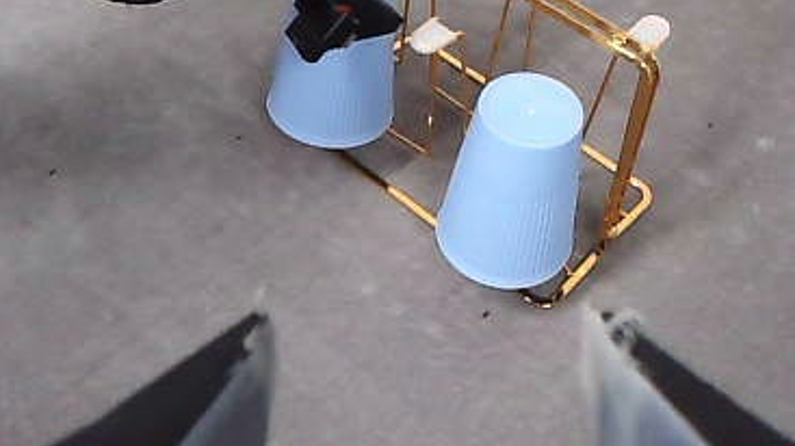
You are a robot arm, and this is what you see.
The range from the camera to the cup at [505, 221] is 0.525 metres.
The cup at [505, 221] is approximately 0.069 metres in width.
